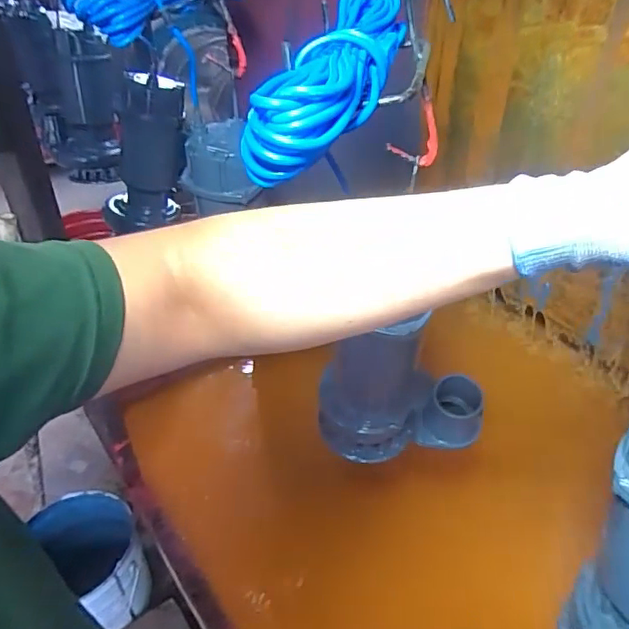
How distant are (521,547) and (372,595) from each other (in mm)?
352

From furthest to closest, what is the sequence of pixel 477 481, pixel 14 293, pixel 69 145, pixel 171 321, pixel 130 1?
pixel 69 145, pixel 477 481, pixel 130 1, pixel 171 321, pixel 14 293

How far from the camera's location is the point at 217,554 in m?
1.290

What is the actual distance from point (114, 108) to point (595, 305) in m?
1.363

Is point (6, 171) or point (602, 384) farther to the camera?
point (602, 384)

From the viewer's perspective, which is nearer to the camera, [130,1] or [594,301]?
[130,1]

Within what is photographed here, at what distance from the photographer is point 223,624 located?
41.64 inches

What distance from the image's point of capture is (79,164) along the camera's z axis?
147.9cm

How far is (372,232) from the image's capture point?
1.134ft

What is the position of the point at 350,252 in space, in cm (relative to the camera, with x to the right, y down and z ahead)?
(2.7, -4.3, 35.1)

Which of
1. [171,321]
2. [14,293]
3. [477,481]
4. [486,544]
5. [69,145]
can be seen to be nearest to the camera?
[14,293]

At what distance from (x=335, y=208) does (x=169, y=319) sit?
0.433 feet

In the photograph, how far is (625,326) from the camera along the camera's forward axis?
1276 mm

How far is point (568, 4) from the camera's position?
1052mm

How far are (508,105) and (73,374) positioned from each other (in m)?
1.250

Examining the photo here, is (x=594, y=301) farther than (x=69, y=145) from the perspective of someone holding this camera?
No

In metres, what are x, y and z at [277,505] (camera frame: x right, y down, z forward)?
(-0.078, 0.470, 1.352)

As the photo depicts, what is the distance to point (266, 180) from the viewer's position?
39.1 centimetres

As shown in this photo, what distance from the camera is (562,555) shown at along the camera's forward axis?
112.7 cm

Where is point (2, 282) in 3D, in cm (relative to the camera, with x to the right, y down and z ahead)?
(-15.5, -1.8, 28.4)

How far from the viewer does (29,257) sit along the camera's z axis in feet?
0.993

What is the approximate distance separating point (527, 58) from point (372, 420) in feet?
3.032

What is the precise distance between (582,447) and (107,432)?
1.160 metres
